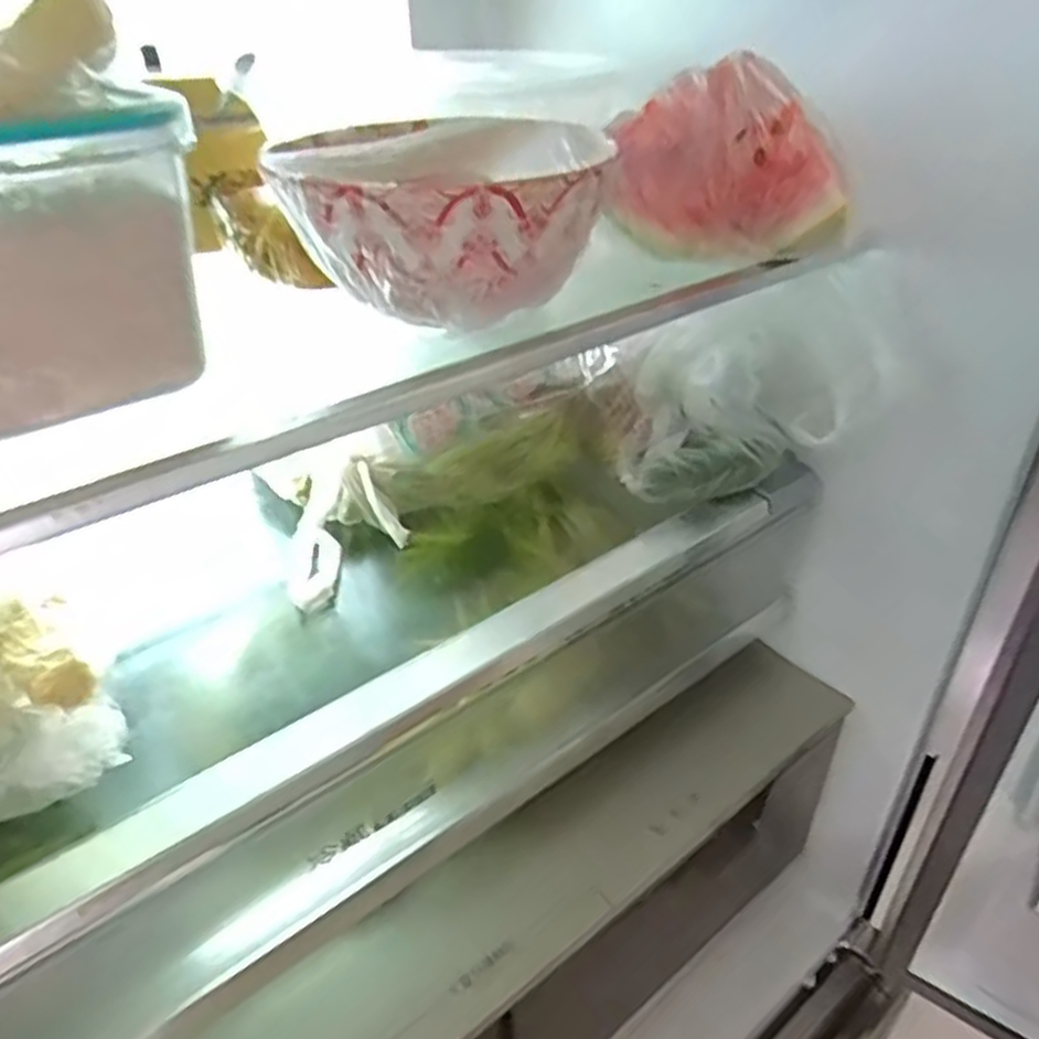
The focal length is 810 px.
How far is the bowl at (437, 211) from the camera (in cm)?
39.3
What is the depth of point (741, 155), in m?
0.413
